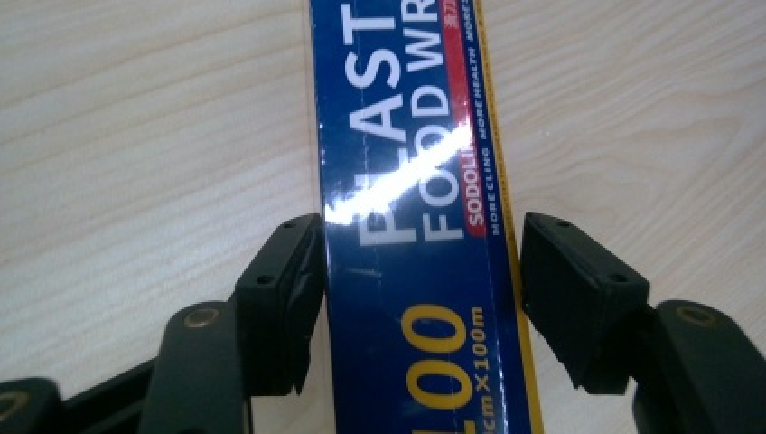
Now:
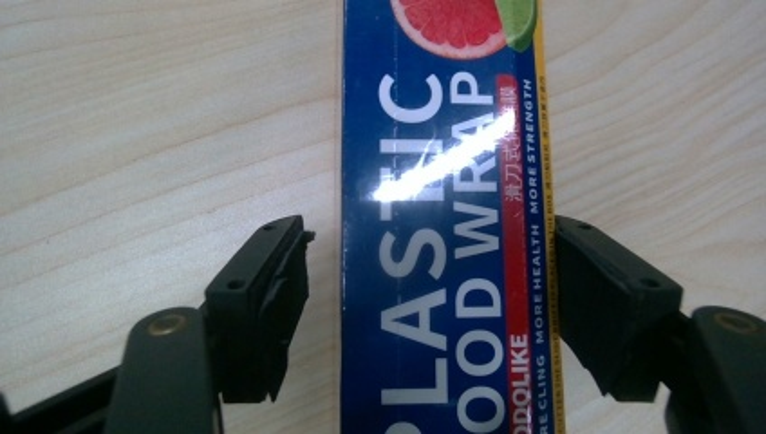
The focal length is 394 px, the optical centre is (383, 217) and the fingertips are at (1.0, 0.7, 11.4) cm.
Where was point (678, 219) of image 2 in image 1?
[609, 111]
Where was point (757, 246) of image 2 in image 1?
[678, 133]
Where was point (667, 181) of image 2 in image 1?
[597, 80]
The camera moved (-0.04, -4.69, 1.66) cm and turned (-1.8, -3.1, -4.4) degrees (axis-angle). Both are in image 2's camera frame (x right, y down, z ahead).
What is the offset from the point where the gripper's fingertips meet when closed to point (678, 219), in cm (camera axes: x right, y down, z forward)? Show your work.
In image 1: (609, 111)
Lens distortion: small
With the camera's turn undone = (609, 111) rotated by (1.8, 3.1, 4.4) degrees = (649, 113)
Disparity in y = 113 − 219 = -106 px
Pixels from centre = 113 − 217 = -104 px
Depth = (focal length × move down − pixels from centre × move ahead) / disparity = (394 × (-4.69) − (-104) × 1.66) / (-106) = (-1847.86 − (-172.64)) / (-106) = -1675.22 / (-106) = 15.8 cm
Right of the camera ≈ 12.0 cm
Down from the camera ≈ 0.1 cm
Offset = (right, down, depth) − fingertips = (12.0, 0.1, 15.8) − (1.0, 0.7, 11.4) = (11.0, -0.6, 4.4) cm
Between the fingers? no
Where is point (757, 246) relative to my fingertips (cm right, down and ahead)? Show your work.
In image 1: (678, 133)
Lens distortion: small
With the camera's turn undone = (678, 133) rotated by (1.8, 3.1, 4.4) degrees = (721, 141)
Disparity in y = 141 − 246 = -105 px
Pixels from centre = 141 − 217 = -76 px
Depth = (focal length × move down − pixels from centre × move ahead) / disparity = (394 × (-4.69) − (-76) × 1.66) / (-105) = (-1847.86 − (-126.16)) / (-105) = -1721.7 / (-105) = 16.4 cm
Right of the camera ≈ 15.8 cm
Down from the camera ≈ 1.2 cm
Offset = (right, down, depth) − fingertips = (15.8, 1.2, 16.4) − (1.0, 0.7, 11.4) = (14.8, 0.5, 5.0) cm
Between the fingers? no
